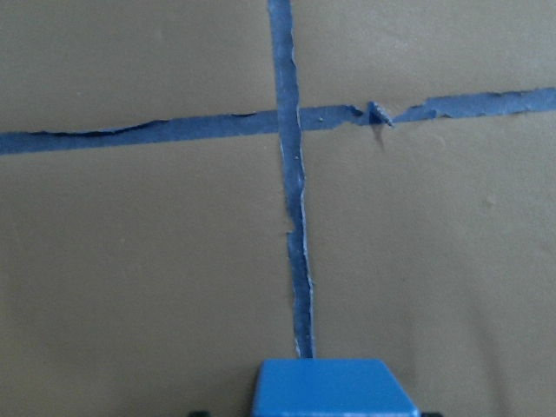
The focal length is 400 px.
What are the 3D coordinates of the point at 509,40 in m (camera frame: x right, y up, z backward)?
(0.098, 0.071, -0.171)

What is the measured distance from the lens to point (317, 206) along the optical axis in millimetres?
170

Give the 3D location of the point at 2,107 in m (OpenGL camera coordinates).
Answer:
(-0.122, 0.044, -0.177)

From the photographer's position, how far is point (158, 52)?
176 mm

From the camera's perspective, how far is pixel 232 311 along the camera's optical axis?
16.8cm

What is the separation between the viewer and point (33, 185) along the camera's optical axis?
0.572 feet

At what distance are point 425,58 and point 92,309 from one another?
0.178m

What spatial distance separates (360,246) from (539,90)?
0.101 m

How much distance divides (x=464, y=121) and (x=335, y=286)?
0.290 feet

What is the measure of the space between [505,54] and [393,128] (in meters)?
0.057

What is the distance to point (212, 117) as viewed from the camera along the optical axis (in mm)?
173

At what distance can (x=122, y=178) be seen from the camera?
0.173 m

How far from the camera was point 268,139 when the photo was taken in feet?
0.564

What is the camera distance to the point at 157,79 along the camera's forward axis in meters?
0.175

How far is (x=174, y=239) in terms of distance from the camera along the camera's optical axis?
17.1 cm

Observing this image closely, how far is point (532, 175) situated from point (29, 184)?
215mm

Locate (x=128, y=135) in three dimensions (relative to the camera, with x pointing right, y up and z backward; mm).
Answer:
(-65, 31, -174)

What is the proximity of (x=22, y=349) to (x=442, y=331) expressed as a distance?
177 mm
